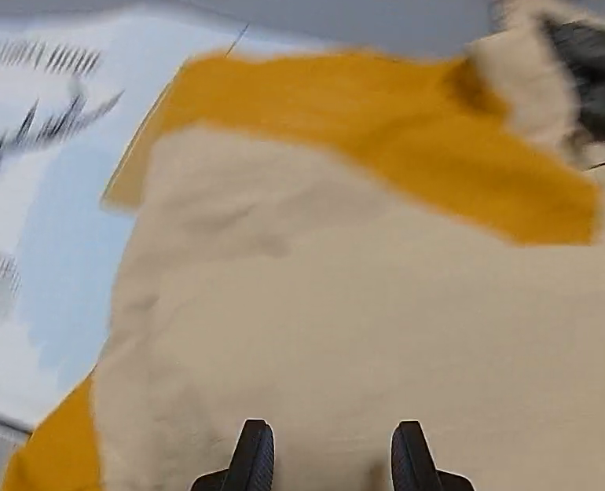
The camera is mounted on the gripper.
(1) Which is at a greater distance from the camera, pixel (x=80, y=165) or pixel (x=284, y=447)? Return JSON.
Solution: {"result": "pixel (x=80, y=165)"}
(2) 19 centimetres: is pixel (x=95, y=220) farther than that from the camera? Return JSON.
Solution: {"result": true}
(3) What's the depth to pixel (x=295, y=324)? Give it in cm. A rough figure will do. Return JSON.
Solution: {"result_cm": 19}
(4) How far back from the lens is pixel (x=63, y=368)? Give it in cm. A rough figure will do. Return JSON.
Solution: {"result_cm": 21}
